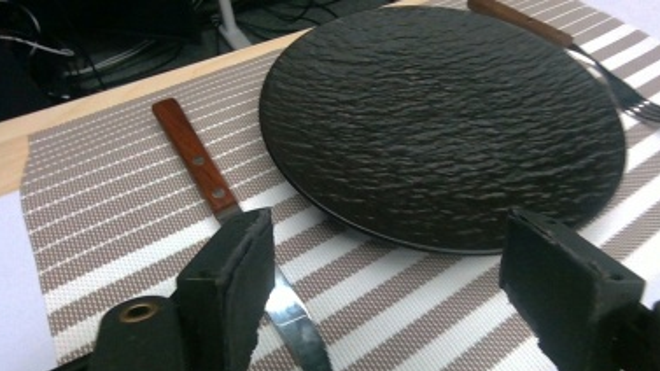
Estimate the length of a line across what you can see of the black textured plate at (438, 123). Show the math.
Real size ≈ 20.1 cm
Edges: (261, 130), (622, 130)
Apparent size = 622 - 261 = 361 px
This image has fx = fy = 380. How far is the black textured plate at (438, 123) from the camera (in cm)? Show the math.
Depth = focal length × real size / apparent size = 380 × 20.1 / 361 = 21.2 cm
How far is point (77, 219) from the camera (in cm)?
19.1
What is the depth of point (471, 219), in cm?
18.3
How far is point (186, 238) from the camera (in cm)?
19.0
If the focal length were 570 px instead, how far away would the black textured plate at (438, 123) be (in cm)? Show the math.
Depth = focal length × real size / apparent size = 570 × 20.1 / 361 = 31.7 cm
